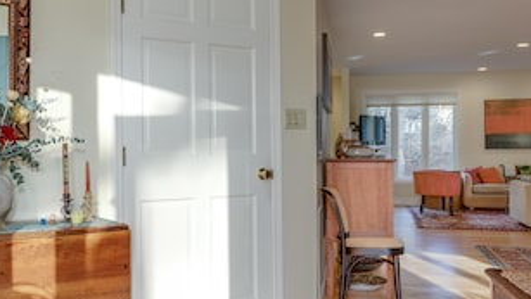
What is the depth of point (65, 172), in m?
2.79
